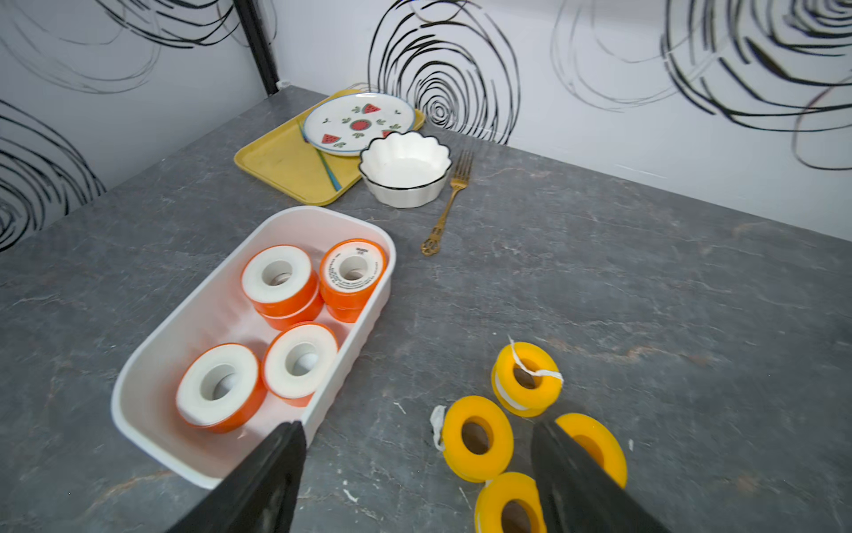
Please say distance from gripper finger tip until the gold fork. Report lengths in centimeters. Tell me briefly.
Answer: Around 31.1cm to the gold fork.
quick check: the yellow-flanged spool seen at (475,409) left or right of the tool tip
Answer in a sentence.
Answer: It's right for the yellow-flanged spool seen at (475,409).
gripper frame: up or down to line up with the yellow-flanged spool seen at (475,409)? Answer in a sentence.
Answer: Move down.
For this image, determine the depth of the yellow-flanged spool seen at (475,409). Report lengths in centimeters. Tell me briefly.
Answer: About 25.8cm from the camera.
